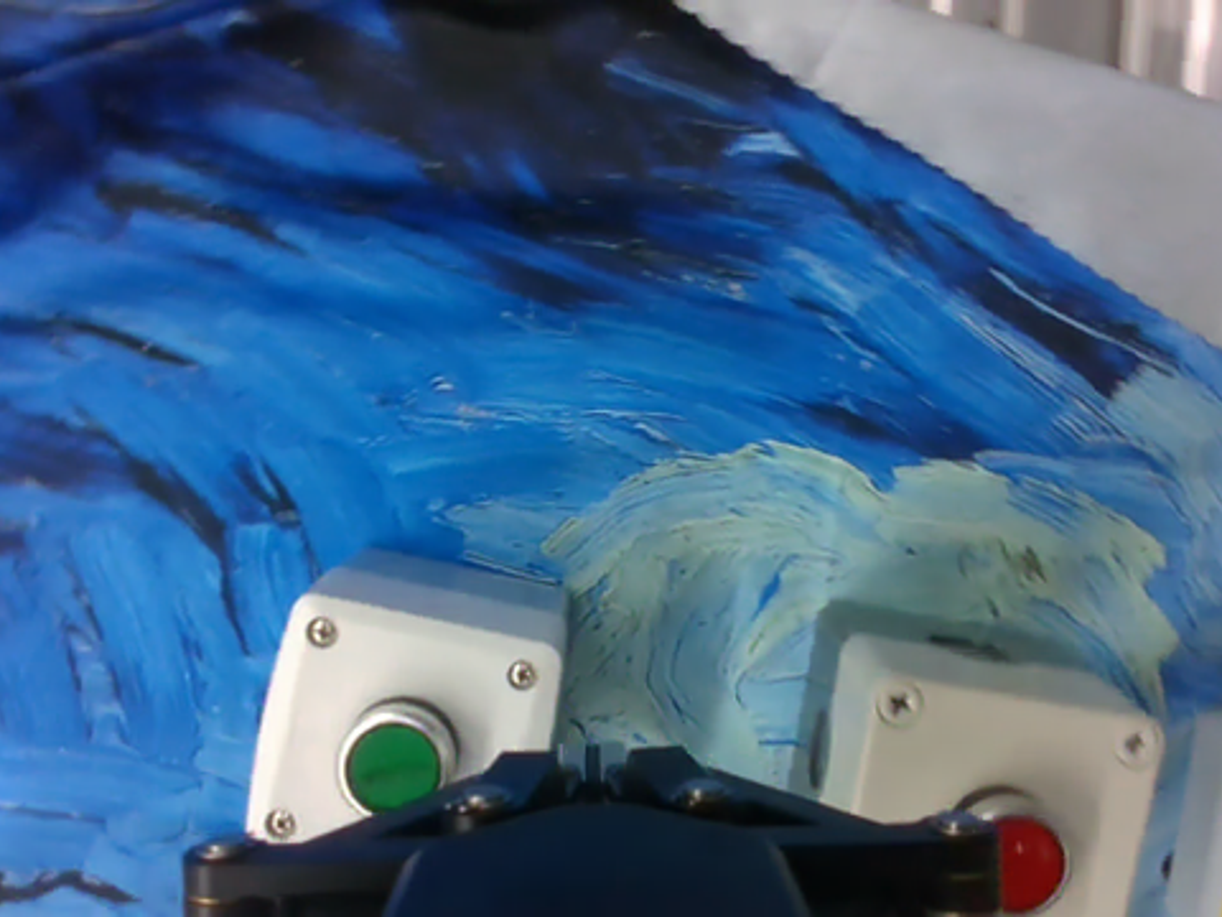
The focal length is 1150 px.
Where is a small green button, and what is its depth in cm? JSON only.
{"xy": [393, 765], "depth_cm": 28.6}
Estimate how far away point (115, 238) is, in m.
0.357
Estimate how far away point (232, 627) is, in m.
0.369
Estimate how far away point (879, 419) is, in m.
0.362
